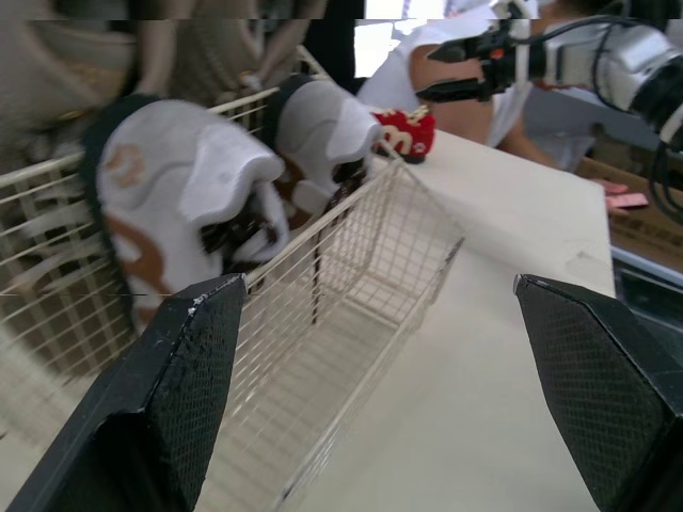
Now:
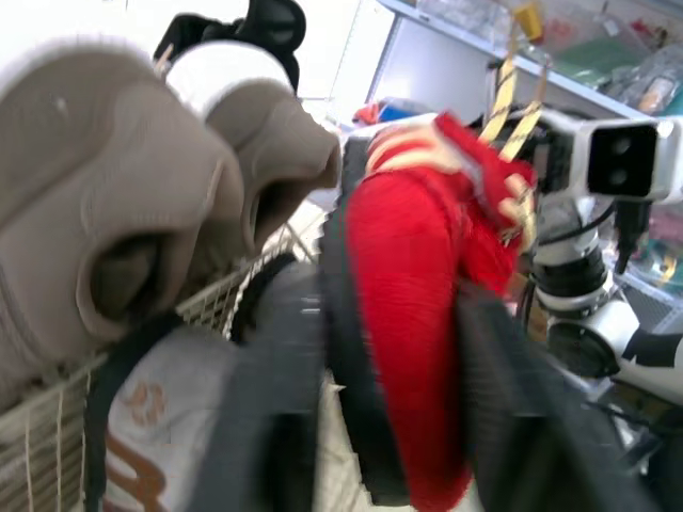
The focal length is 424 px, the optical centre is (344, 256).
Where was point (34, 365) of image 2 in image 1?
[14, 131]
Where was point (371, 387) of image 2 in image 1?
moved
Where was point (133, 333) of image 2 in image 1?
[116, 111]
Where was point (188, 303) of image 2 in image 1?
hidden
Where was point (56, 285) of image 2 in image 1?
out of view
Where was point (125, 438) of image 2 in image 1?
[120, 215]
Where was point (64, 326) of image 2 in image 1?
[24, 76]
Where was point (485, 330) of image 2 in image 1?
on the gripper
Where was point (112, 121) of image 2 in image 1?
out of view
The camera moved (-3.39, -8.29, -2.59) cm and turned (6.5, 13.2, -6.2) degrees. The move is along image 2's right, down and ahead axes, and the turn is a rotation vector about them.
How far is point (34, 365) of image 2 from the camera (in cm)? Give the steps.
Same point in image 1: (14, 131)
Lens distortion: small
Corrected for the turn = (14, 131) rotated by (-6.5, -13.2, 6.2) degrees = (-145, 111)
Parallax in y = 111 - 365 = -254 px
Pixels from centre = 111 - 256 = -145 px
Depth = (focal length * move down - pixels from centre * move ahead) / parallax = (424 * (-8.29) - (-145) * (-2.59)) / (-254) = (-3514.96 - 375.55) / (-254) = -3890.51 / (-254) = 15.3 cm
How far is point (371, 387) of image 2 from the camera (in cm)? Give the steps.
Same point in image 1: it moved, so can't triangulate
Depth by eye: about 7.4 cm
